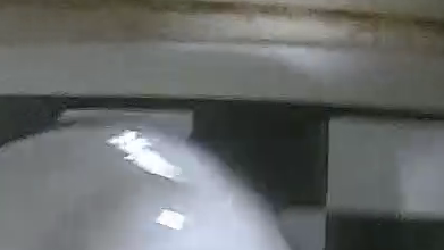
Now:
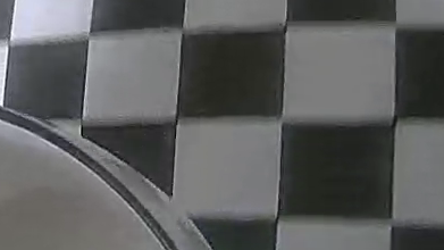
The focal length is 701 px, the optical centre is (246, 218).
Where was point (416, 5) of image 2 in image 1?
out of view
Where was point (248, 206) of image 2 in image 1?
out of view
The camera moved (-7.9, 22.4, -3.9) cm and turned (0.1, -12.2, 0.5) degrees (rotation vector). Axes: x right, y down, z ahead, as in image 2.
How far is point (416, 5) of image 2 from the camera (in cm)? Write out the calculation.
In image 1: out of view, so can't triangulate
Depth by eye ≈ 26.1 cm
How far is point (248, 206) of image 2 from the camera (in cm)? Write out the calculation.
In image 1: out of view, so can't triangulate
Depth by eye ≈ 27.3 cm
